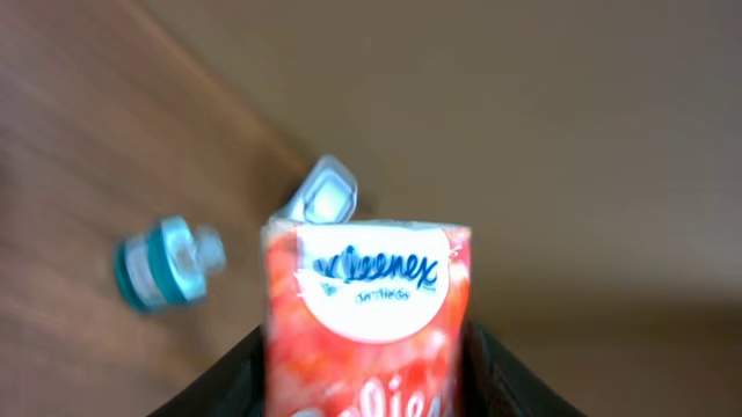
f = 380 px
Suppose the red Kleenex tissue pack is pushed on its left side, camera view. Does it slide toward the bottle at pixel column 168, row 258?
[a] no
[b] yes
a

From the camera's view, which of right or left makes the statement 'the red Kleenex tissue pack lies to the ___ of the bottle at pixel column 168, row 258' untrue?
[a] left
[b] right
a

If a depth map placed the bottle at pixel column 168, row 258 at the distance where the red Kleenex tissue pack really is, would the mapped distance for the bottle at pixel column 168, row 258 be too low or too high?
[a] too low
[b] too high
a

